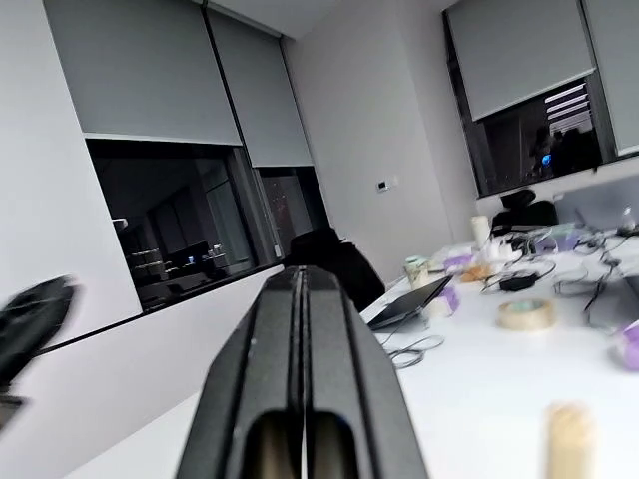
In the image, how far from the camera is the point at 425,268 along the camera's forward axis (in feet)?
3.829

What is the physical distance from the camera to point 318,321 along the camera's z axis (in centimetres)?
6.8

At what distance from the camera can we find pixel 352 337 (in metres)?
0.065

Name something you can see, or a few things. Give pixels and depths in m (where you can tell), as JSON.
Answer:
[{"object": "open laptop", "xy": [410, 301]}, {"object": "tape roll", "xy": [527, 314], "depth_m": 0.709}]

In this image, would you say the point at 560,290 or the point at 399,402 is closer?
the point at 399,402

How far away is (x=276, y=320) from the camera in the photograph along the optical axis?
0.229ft

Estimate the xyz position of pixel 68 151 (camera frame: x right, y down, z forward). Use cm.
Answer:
(-103.0, -45.2, 128.9)

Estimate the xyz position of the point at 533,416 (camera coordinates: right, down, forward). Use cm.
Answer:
(34.3, 24.5, 46.3)

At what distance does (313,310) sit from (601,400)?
24.22 inches

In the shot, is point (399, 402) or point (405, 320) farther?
point (405, 320)

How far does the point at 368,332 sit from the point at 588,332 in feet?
2.677

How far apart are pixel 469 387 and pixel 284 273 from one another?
624mm

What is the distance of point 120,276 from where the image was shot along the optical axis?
1.348 meters

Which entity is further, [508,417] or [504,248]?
[504,248]

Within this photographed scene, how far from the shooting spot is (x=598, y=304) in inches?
28.69

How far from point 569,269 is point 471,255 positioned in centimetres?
36.0

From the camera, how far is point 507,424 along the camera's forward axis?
0.462m

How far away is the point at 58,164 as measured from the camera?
1.255 meters
